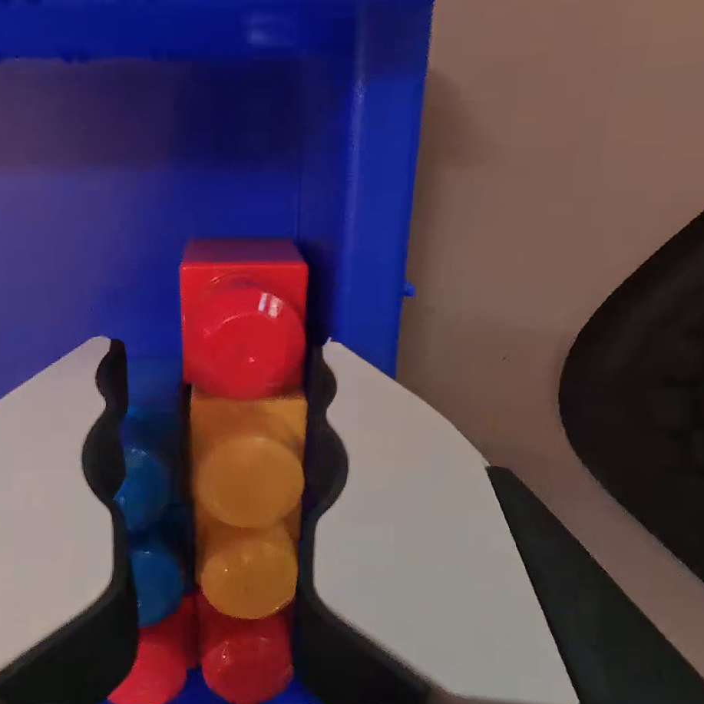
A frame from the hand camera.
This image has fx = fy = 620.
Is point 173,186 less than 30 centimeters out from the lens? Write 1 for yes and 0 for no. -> 1
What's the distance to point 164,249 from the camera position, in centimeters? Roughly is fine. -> 18
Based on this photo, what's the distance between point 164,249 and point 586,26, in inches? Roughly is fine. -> 5
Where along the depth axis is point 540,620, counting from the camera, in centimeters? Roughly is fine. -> 7
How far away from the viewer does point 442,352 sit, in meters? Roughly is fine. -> 0.21
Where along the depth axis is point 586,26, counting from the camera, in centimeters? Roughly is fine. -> 19
